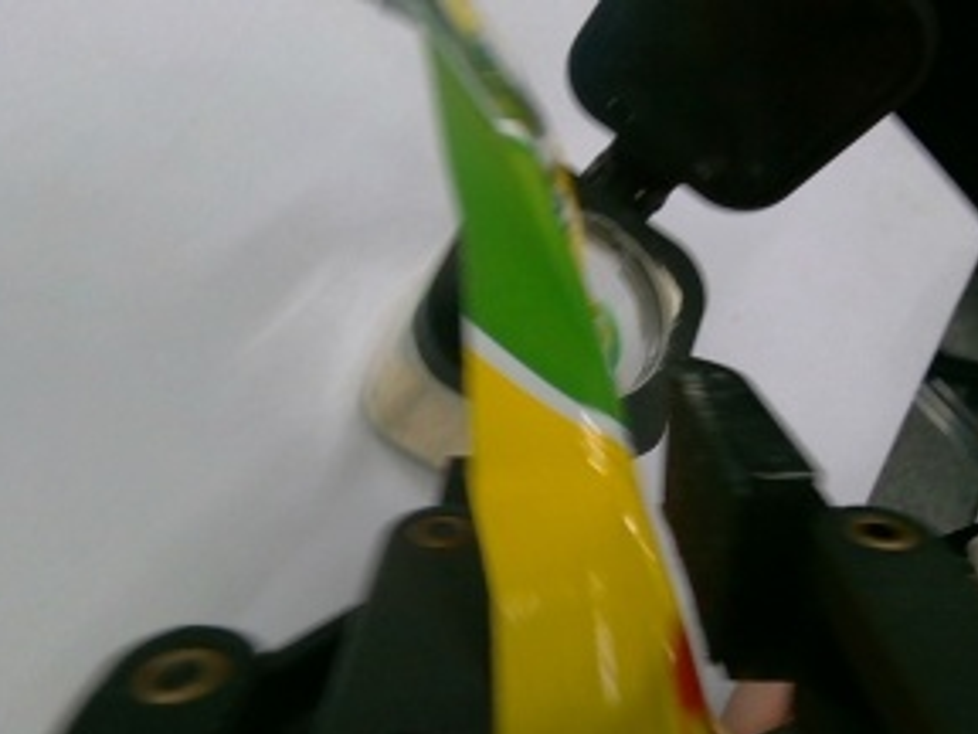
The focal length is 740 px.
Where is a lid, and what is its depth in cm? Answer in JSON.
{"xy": [748, 86], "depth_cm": 18.6}
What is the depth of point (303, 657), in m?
0.070
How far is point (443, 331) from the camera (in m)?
0.183
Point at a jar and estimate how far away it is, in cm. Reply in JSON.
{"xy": [643, 314], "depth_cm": 21.7}
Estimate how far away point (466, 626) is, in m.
0.064
